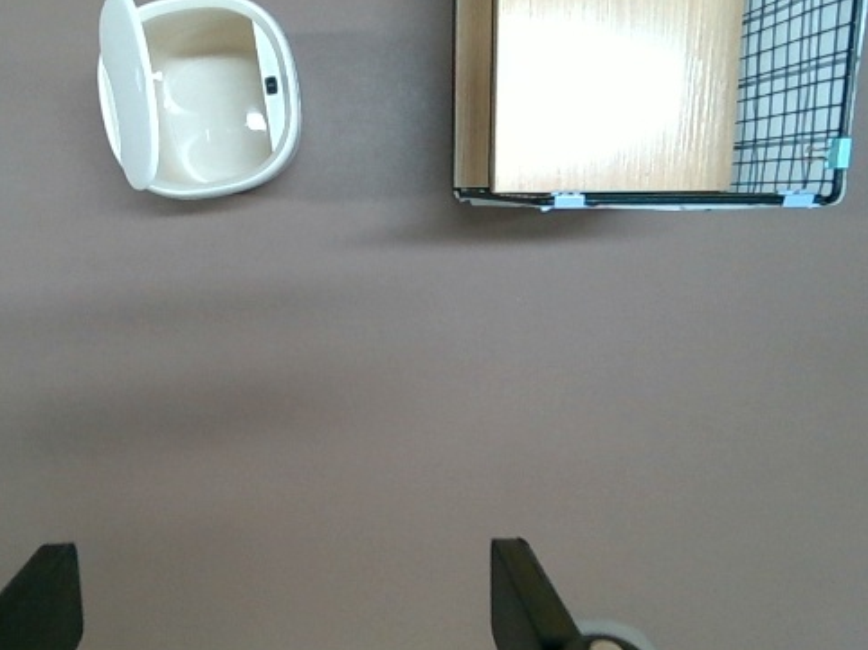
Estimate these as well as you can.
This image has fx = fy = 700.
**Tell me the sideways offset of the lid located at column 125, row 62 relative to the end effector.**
0.122 meters left

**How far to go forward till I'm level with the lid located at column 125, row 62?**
roughly 0.295 meters

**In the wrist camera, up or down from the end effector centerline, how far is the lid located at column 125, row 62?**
0.162 meters up

